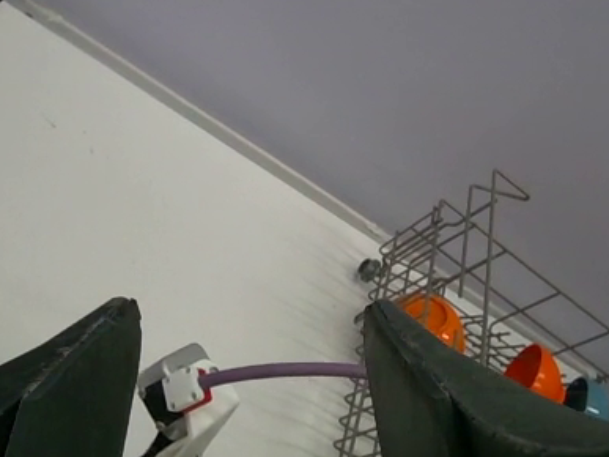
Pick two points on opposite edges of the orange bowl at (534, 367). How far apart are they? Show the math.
True size ≈ 6.6 cm
Edge pixels: (516, 357), (562, 381)
Size in the image = √((562 − 516)² + (381 − 357)²) = 52 px
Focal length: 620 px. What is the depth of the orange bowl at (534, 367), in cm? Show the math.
Distance = focal length × true size / size in the image = 620 × 6.6 / 52 = 78.7 cm
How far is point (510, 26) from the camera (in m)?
0.669
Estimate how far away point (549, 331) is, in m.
0.976
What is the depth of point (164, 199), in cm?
73.7
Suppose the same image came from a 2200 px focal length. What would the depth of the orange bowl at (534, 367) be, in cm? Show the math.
Distance = focal length × true size / size in the image = 2200 × 6.6 / 52 = 279.2 cm
